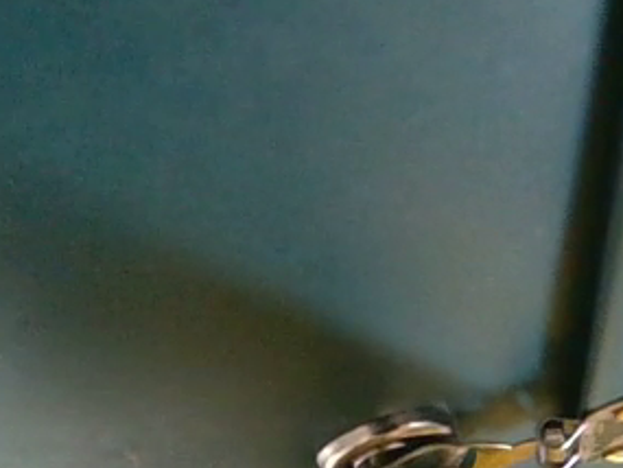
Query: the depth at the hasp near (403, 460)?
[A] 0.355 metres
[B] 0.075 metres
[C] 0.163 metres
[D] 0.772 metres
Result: B
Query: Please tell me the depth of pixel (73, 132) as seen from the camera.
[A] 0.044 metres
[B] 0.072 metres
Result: A
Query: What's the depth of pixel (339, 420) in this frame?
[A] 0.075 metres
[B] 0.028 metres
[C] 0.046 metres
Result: A
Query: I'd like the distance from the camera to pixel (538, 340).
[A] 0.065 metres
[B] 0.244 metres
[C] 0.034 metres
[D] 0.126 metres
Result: A
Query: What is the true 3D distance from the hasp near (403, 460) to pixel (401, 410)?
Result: 0.005 metres
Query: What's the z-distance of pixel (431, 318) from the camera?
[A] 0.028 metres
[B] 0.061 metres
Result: B
